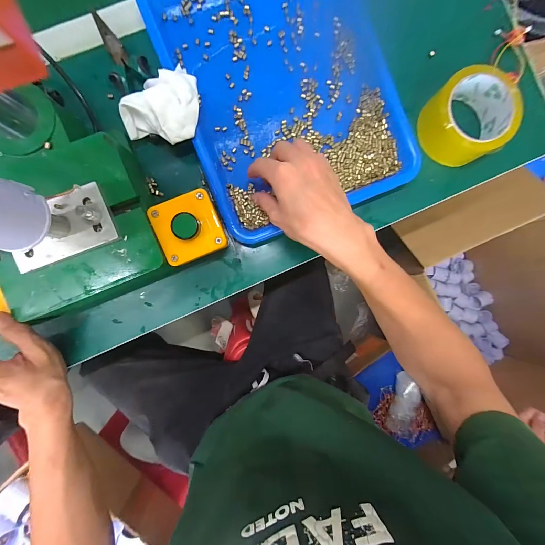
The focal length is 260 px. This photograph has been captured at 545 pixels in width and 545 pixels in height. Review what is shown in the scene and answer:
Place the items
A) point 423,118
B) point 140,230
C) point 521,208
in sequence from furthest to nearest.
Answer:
point 521,208
point 423,118
point 140,230

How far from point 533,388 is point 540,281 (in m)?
0.425

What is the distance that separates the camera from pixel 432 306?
0.269 m

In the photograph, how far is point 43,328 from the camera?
1.061ft

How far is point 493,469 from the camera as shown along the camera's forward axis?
20.4 cm

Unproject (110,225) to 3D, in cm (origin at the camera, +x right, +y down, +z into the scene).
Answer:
(-16.4, -4.8, 26.7)

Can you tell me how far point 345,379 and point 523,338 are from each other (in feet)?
2.785

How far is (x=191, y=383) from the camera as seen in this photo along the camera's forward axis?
1.745 ft

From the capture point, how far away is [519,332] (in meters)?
0.937

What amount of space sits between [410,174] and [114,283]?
370 millimetres

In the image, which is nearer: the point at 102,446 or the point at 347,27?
the point at 347,27

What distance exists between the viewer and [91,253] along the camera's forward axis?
27.2 centimetres

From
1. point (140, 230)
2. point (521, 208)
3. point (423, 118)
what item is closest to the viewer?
point (140, 230)

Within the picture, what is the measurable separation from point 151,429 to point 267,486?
0.323m

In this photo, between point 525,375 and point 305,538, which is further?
point 525,375

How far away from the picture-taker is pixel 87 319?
0.336 metres

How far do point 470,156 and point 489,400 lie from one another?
0.290 meters

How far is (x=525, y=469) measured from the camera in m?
0.197

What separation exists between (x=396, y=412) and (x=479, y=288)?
0.590 meters

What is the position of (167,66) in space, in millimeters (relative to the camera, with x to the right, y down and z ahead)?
(-123, -240, 308)

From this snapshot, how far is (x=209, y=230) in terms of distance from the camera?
28.7 centimetres

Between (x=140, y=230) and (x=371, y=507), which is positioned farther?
(x=140, y=230)

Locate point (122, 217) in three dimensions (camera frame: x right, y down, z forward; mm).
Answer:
(-157, -58, 277)
